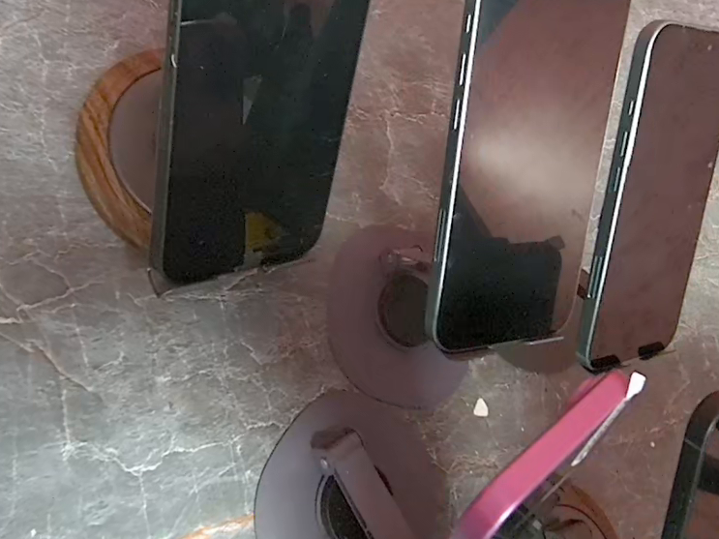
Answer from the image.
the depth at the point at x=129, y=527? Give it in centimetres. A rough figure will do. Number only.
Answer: 25
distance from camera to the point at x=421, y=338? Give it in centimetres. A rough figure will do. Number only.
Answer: 32
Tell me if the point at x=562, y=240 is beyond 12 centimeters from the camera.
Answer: yes
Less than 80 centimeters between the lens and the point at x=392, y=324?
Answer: yes
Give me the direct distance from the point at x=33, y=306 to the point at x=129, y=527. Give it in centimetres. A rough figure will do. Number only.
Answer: 8
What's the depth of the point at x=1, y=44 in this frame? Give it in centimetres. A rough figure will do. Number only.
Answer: 26
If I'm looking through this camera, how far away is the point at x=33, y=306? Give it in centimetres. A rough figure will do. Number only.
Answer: 25
